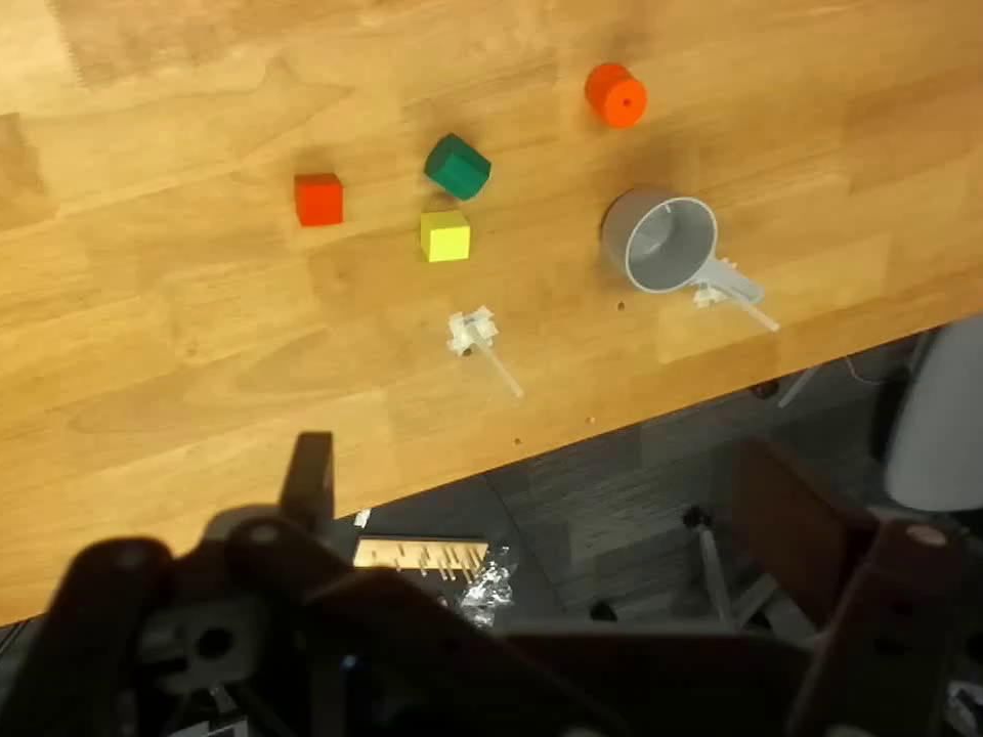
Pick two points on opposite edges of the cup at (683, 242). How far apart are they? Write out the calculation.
Actual span ≈ 8.1 cm
Opposite edges: (679, 287), (689, 197)
Span in pixels = √((689 − 679)² + (287 − 197)²) = 91 px
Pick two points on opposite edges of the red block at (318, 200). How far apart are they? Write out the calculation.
Actual span ≈ 3.8 cm
Opposite edges: (318, 174), (318, 225)
Span in pixels = 225 − 174 = 51 px
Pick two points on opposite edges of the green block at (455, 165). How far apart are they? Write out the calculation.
Actual span ≈ 4.7 cm
Opposite edges: (434, 149), (481, 186)
Span in pixels = √((481 − 434)² + (186 − 149)²) = 60 px
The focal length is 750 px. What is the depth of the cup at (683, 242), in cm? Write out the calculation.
Depth = focal length × actual span / span in pixels = 750 × 8.1 / 91 = 66.8 cm
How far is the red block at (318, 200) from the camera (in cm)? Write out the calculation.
Depth = focal length × actual span / span in pixels = 750 × 3.8 / 51 = 55.9 cm
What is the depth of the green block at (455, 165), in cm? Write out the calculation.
Depth = focal length × actual span / span in pixels = 750 × 4.7 / 60 = 58.8 cm
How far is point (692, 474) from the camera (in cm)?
215.0
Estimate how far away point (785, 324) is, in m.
0.801
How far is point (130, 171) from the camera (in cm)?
55.3
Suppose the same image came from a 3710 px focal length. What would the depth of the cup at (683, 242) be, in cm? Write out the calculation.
Depth = focal length × actual span / span in pixels = 3710 × 8.1 / 91 = 330.2 cm
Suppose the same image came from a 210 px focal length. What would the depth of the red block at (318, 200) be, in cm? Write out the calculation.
Depth = focal length × actual span / span in pixels = 210 × 3.8 / 51 = 15.6 cm
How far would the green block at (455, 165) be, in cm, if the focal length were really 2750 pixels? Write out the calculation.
Depth = focal length × actual span / span in pixels = 2750 × 4.7 / 60 = 215.4 cm
